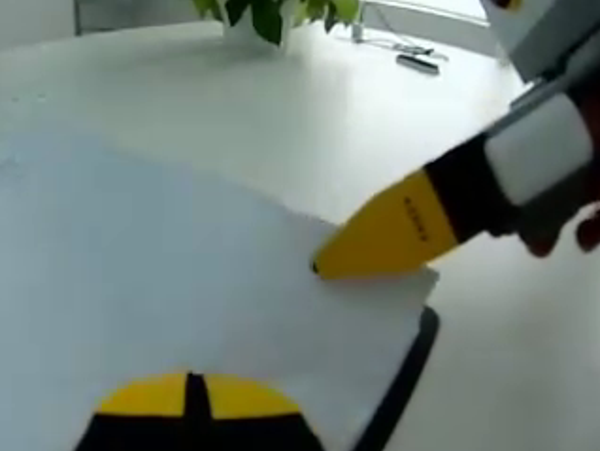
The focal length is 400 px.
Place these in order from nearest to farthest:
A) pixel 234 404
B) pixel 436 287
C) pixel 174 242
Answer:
pixel 234 404 < pixel 174 242 < pixel 436 287

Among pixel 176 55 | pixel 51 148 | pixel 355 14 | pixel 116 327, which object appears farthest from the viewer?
pixel 355 14

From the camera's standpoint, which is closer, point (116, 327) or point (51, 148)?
point (116, 327)

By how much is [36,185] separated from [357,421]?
0.693 ft

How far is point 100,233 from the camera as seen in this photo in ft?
0.556

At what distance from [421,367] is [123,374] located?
0.368 feet

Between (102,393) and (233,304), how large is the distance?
2.24 inches

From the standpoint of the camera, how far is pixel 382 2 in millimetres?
2032

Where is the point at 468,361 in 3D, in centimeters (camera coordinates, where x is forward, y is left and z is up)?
(15.4, -7.6, -5.8)

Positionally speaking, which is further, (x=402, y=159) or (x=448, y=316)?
(x=402, y=159)

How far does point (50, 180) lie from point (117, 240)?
0.281ft

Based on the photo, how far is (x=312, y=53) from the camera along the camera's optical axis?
0.762 meters

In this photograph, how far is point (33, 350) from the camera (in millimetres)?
109

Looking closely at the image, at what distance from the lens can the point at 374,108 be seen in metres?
0.452

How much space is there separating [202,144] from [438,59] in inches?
36.86

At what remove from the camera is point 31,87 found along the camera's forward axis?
0.422 m

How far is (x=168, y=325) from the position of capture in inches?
5.22

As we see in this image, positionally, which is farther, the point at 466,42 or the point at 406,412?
the point at 466,42

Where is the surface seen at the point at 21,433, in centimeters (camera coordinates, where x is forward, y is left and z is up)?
(8.5, 7.7, -6.5)

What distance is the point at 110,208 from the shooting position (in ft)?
0.614

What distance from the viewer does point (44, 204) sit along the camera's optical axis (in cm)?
18.2

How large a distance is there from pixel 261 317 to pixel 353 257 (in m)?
0.039

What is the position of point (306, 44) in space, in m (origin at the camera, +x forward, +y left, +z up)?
(0.874, -0.032, 0.423)
